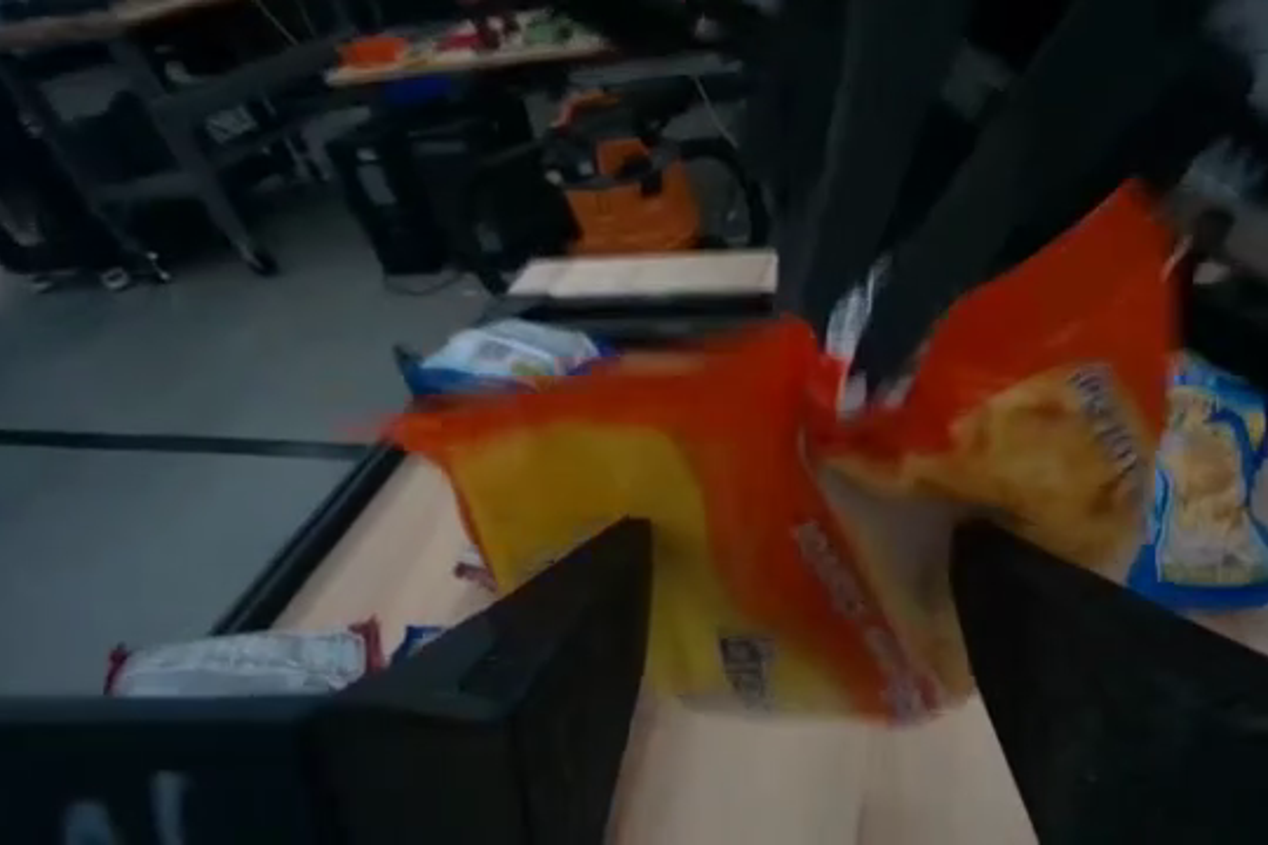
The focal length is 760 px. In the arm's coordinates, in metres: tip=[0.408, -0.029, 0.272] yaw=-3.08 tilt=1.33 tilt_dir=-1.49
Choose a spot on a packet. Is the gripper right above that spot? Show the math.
Packet: at (1215, 564)
Going straight down, the gripper lands at: (817, 562)
Error right in the image ≈ 0.212 m
Error up in the image ≈ 0.211 m
Image right, in the arm's axes = (cos(yaw), sin(yaw)) = (cos(-3.08), sin(-3.08)) = (-0.998, -0.062)
Image up, in the arm's axes = (-sin(yaw), cos(yaw)) = (0.062, -0.998)
Move = error right × image right + error up × image up = 0.212 × (-0.998, -0.062) + 0.211 × (0.062, -0.998) = (-0.198, -0.224) m
Target = tip + move = (0.408, -0.029) + (-0.198, -0.224) = (0.210, -0.253) m
Distance to move = √((-0.198)² + (-0.224)²) = 0.299 m
Lined up (within 0.02 m)? 0.299 ≥ 0.02, so no
